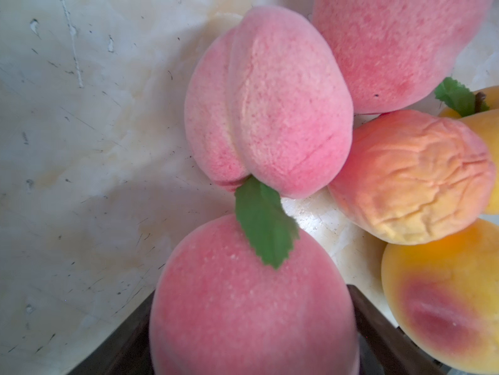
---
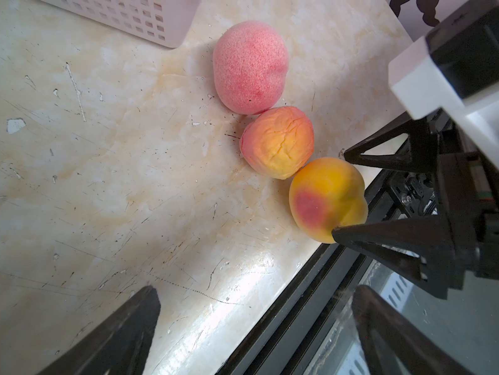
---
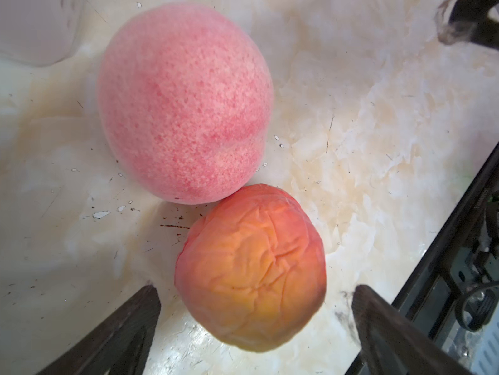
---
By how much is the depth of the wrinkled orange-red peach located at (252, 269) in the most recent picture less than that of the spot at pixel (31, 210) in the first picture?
2.5 cm
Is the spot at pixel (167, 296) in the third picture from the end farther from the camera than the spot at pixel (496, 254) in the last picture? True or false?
False
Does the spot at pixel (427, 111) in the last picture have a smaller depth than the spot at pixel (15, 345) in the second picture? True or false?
False
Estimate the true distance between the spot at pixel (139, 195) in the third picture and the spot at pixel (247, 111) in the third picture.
Roughly 9.2 cm
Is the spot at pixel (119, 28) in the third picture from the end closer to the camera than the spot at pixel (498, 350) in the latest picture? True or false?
True
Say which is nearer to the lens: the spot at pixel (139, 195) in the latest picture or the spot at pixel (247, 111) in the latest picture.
The spot at pixel (247, 111) in the latest picture
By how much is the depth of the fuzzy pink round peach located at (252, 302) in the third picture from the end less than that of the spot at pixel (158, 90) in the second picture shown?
16.4 cm
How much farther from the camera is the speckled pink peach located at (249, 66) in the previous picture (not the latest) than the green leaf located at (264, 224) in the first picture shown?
11.8 cm
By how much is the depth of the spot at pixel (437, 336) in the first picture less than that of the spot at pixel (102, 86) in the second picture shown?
9.0 cm
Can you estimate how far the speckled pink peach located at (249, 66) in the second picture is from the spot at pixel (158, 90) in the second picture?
Roughly 10.4 cm
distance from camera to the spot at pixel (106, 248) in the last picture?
Roughly 12.3 cm
